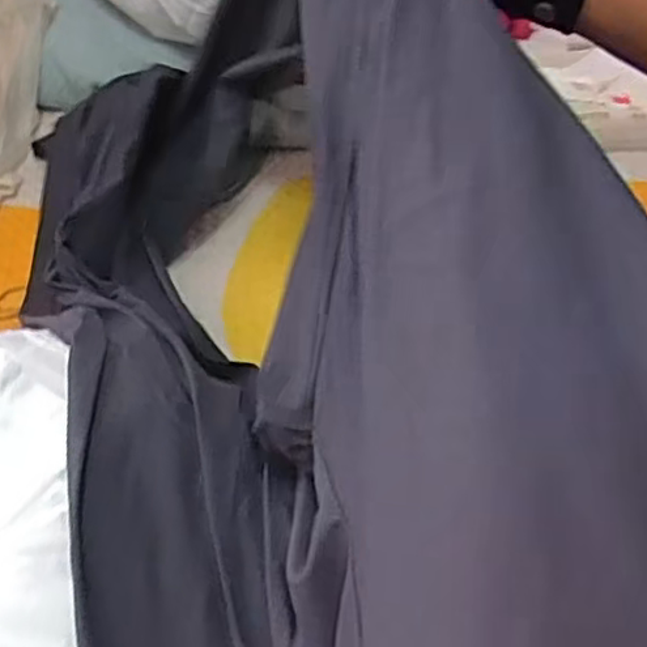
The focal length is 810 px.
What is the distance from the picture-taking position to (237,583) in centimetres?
32.7

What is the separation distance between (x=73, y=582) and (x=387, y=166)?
7.74 inches

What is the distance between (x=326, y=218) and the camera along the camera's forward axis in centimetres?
32.2

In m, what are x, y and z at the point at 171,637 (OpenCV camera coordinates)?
(-0.058, 0.117, 0.313)

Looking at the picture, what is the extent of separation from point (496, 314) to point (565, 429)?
1.52 inches

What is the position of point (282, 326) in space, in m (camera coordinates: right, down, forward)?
(-0.017, 0.000, 0.327)

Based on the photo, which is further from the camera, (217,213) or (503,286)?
(217,213)

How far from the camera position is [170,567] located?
0.32 meters

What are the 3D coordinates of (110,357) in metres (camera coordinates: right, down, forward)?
(-0.103, 0.016, 0.385)

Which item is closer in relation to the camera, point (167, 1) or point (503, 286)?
point (503, 286)

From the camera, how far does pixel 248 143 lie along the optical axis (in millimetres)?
651

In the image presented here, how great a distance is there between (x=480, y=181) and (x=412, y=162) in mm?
31

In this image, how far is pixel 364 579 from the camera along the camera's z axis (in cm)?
26.0

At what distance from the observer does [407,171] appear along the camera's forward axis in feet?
0.91

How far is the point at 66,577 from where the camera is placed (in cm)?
31.3

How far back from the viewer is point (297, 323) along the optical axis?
1.062 ft

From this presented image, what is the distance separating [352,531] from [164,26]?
463 millimetres

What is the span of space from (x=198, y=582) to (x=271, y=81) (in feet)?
1.07

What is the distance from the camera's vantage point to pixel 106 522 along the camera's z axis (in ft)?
1.07

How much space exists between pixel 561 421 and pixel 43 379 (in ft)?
0.80
